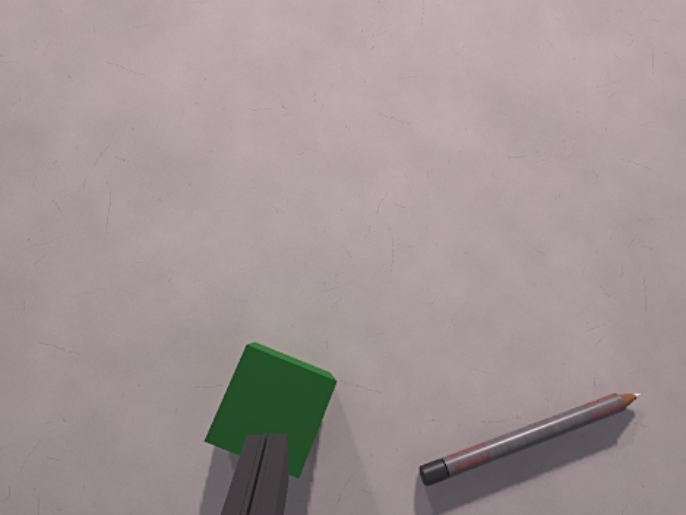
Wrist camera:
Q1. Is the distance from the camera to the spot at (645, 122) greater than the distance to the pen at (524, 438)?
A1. yep

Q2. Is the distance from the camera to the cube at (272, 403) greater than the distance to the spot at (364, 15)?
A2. nope

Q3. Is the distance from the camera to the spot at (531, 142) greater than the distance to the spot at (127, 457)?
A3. yep

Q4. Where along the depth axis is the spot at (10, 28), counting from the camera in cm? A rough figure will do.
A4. around 26 cm

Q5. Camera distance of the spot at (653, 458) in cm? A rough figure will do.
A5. around 26 cm

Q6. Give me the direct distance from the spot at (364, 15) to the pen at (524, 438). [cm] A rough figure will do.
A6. around 26 cm

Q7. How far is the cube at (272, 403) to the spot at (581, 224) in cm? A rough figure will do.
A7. around 21 cm

